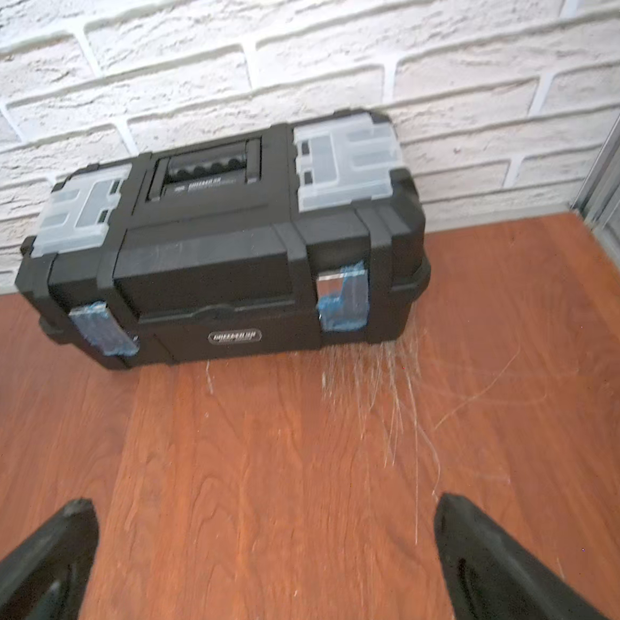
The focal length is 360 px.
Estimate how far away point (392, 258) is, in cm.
31.4
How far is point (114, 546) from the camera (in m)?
0.365
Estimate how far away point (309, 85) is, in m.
0.404
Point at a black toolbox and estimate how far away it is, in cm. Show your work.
Location: (248, 243)
Opposite edges: (21, 264), (424, 219)
Span in pixels = sqrt((424 - 21)**2 + (264 - 219)**2) = 406 px
Physical span ~ 38.7 cm
Depth = focal length * physical span / span in pixels = 360 * 38.7 / 406 = 34.3 cm
